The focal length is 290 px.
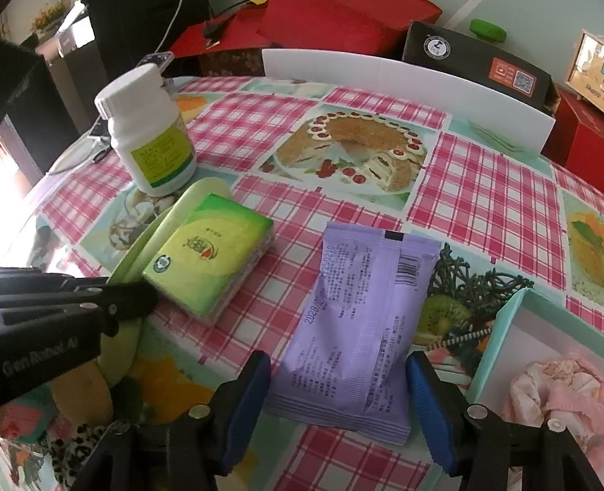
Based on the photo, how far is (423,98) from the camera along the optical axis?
0.29 m

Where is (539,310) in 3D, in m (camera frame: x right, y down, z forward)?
(0.114, 0.028, 0.100)

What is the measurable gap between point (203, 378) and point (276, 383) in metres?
0.04

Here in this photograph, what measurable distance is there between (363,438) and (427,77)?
350 millimetres

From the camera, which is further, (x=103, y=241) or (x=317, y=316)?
(x=103, y=241)

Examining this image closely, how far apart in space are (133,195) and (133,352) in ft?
0.50

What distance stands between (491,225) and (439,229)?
4.2 centimetres

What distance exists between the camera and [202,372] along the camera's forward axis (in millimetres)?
125

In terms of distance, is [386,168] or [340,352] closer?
[340,352]

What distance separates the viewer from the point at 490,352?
0.10m

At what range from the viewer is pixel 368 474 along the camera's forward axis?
8.9 centimetres

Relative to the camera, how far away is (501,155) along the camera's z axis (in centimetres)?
20.4

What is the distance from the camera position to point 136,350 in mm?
135

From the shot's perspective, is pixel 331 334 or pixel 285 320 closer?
pixel 331 334

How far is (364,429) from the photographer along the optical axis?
9.5 cm

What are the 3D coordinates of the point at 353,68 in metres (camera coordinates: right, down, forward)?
(0.059, -0.229, 0.312)

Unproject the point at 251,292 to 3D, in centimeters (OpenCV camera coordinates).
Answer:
(-2.7, 2.5, 15.1)

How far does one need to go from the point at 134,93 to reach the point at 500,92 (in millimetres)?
349

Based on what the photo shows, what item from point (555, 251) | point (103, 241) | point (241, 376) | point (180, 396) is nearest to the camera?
point (241, 376)

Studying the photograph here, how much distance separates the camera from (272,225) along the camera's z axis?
0.15m

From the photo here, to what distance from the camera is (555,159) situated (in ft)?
0.86

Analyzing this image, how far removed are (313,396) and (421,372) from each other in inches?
1.66

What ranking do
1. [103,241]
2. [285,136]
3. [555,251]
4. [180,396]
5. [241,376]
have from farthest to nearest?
1. [285,136]
2. [103,241]
3. [555,251]
4. [180,396]
5. [241,376]
